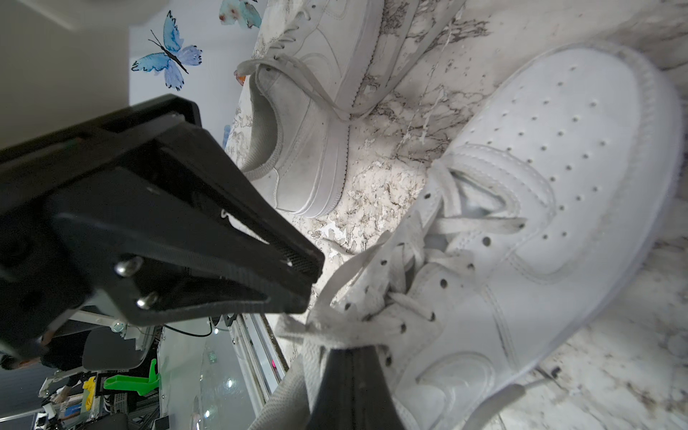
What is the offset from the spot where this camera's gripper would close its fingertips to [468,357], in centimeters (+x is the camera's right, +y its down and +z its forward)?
(5.3, 0.8, 0.9)

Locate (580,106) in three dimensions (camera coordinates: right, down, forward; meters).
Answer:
(0.097, -0.041, 0.099)

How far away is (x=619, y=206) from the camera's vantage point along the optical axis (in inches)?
3.73

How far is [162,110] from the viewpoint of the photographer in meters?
0.10

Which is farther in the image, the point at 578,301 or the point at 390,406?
the point at 578,301

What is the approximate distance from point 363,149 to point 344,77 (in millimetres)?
72

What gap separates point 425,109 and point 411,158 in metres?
0.04

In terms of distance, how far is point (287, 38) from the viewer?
8.85 inches

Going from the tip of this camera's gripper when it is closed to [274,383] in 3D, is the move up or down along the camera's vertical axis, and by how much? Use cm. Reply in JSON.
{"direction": "down", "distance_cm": 15.7}

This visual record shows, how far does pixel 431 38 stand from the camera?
0.22 metres

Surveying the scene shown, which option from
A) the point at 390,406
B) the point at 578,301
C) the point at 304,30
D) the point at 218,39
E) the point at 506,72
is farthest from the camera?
the point at 218,39

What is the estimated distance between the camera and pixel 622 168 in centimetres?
9.3

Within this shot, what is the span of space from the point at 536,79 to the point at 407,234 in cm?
9.0

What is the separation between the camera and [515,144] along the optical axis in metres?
0.11

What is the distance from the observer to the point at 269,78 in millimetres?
214

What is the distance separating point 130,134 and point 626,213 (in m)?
0.19

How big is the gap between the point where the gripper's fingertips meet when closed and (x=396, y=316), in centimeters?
2.4

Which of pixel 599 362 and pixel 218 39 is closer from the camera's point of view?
pixel 599 362

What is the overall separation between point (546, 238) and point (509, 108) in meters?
0.06

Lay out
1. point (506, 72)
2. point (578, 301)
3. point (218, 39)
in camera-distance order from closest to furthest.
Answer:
point (578, 301) → point (506, 72) → point (218, 39)

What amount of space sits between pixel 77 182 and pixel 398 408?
0.13 meters

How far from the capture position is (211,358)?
473mm

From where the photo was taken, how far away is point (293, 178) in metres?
0.23

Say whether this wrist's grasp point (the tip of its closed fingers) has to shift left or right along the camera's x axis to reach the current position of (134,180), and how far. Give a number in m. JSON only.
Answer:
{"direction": "left", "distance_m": 0.066}

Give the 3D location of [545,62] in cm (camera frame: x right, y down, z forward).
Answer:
(9.4, -6.6, 11.3)

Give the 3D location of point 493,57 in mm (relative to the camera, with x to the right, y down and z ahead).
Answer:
(110, -108, 179)

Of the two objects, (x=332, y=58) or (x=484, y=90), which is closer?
(x=484, y=90)
